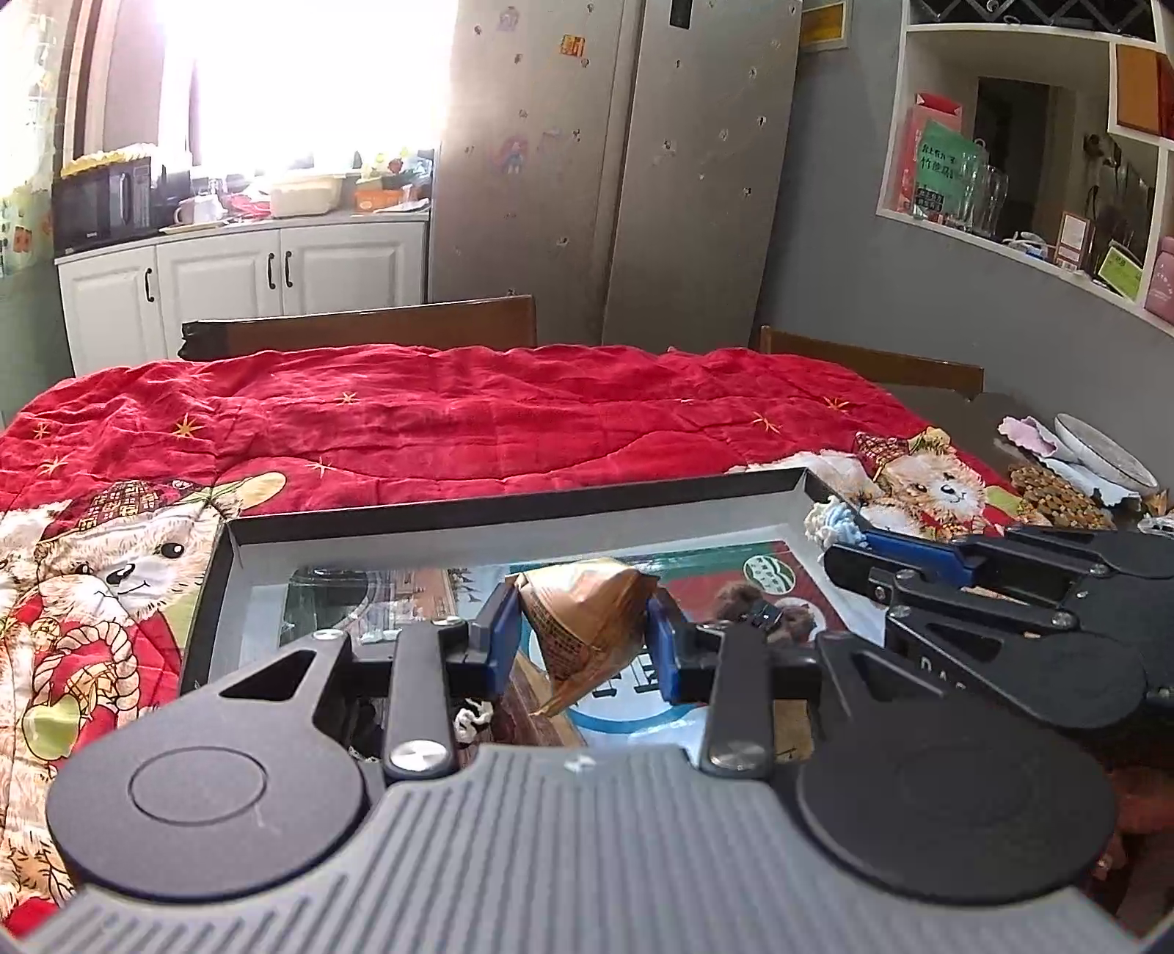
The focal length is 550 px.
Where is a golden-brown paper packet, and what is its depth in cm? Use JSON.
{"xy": [585, 610], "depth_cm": 13.4}
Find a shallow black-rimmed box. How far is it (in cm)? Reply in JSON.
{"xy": [258, 555], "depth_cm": 21.6}
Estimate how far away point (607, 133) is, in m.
1.14
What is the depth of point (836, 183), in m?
1.18
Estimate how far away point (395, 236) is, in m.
1.46
